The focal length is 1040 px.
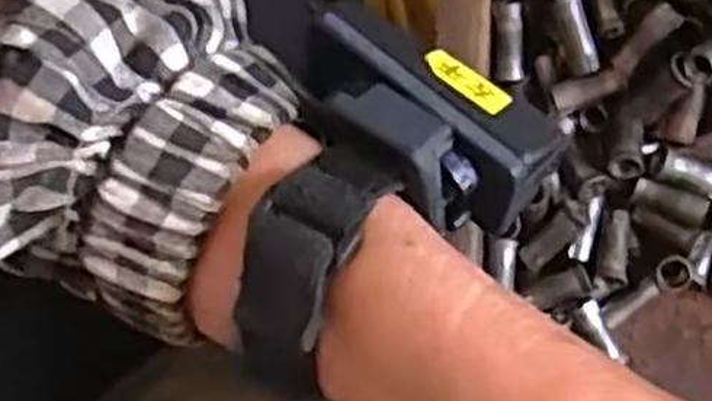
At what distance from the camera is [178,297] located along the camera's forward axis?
27.3 centimetres

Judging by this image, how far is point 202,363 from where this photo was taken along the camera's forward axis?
36.2 cm

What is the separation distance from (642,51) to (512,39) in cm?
4.3

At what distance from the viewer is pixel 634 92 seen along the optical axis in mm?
324

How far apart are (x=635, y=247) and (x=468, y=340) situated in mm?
126

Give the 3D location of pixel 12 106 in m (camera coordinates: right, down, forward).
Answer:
(-0.076, -0.020, 0.259)

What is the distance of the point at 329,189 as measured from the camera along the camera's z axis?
0.254 meters

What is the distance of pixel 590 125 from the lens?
337mm

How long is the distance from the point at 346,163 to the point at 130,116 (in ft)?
0.167

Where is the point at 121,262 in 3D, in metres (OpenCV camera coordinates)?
(-0.056, 0.016, 0.271)

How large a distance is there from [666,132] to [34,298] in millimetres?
216

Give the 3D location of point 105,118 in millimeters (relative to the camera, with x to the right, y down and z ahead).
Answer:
(-57, -18, 261)

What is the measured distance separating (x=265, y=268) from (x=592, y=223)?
130mm

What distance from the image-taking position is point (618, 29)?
0.326m

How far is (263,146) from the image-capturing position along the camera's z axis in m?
0.267

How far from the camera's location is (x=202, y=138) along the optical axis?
0.859ft

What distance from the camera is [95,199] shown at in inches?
10.43

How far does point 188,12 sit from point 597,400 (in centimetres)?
14.4
